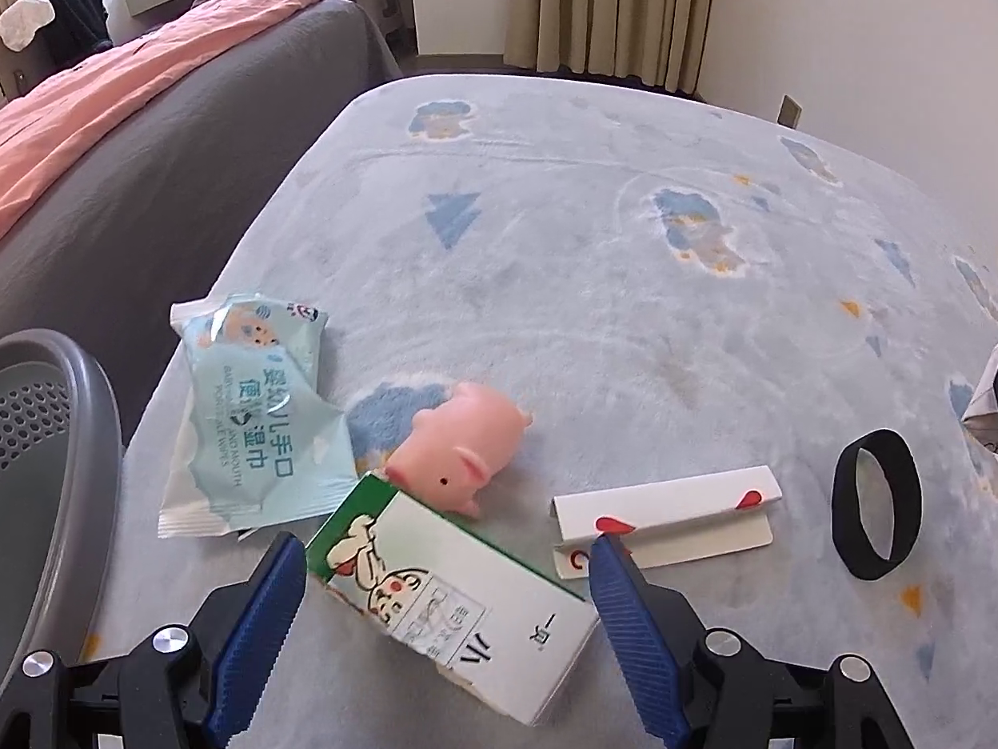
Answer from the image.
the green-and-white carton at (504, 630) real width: 35 millimetres
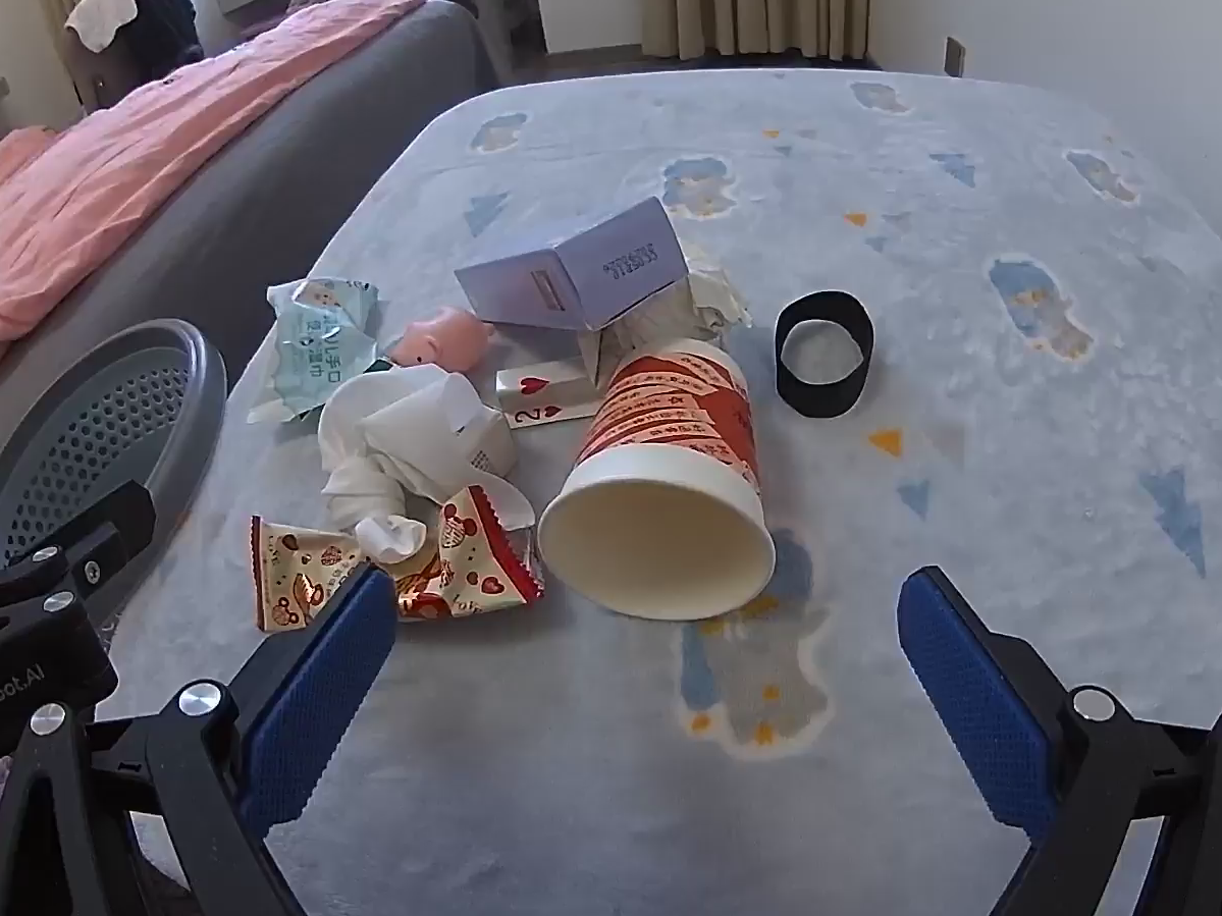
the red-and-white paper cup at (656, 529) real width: 61 millimetres
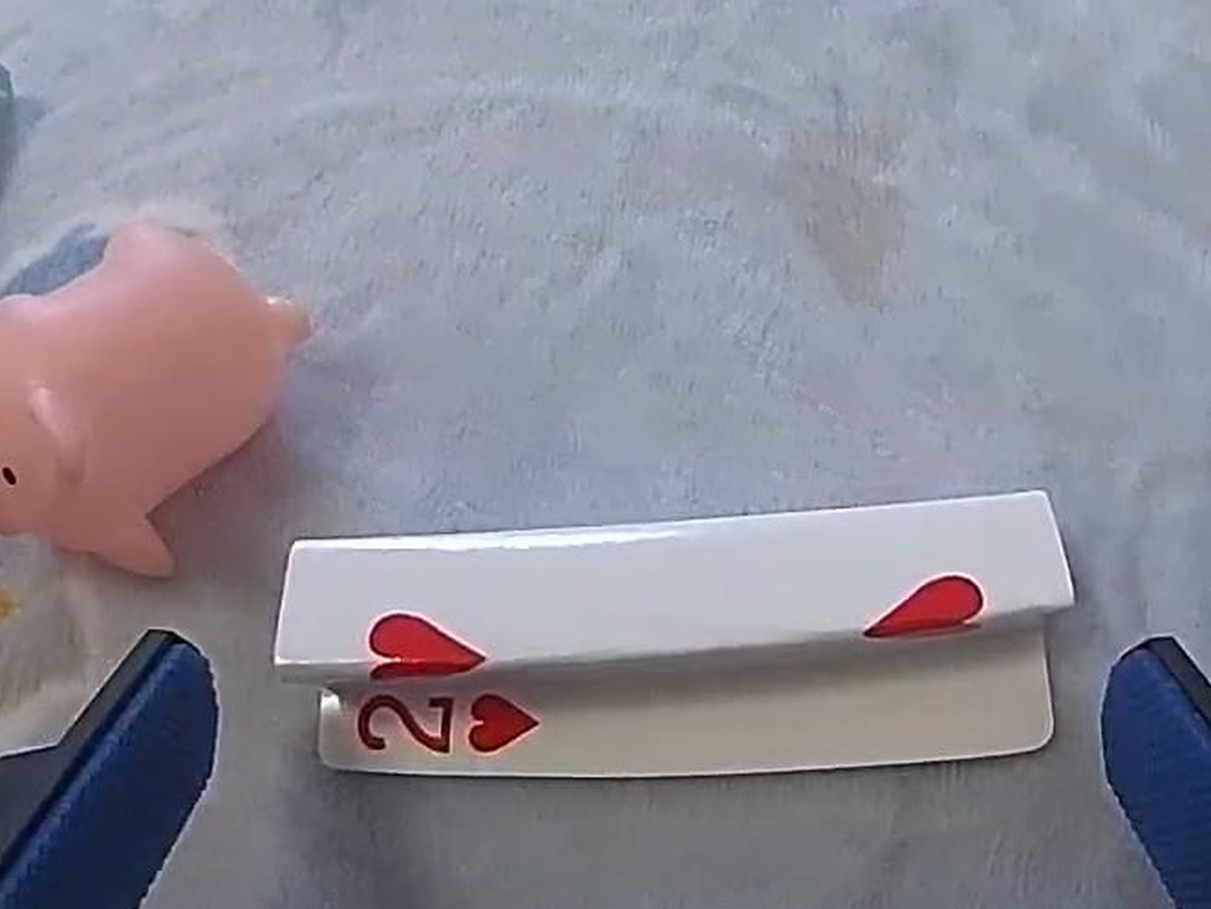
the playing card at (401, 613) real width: 15 millimetres
